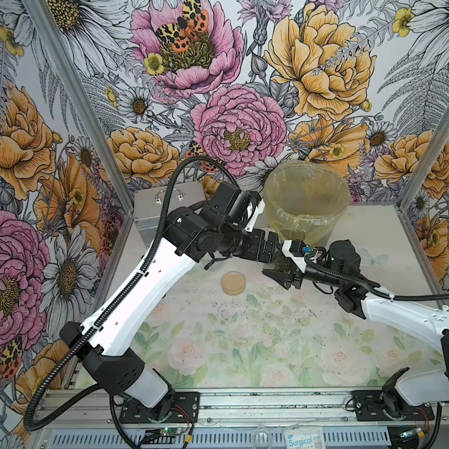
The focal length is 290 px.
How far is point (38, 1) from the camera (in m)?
0.710
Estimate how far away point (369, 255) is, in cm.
106.7
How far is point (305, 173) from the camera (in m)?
0.976
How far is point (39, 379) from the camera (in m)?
0.746
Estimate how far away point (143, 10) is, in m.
0.754
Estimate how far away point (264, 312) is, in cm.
92.5
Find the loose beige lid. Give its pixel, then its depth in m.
(233, 283), 0.996 m
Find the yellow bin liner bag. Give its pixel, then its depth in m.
(305, 199), 1.023 m
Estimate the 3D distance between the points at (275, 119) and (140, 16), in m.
0.474
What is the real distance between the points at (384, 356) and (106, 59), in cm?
119.0
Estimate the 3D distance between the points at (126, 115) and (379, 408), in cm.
116.0
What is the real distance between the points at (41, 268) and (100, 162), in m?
0.452
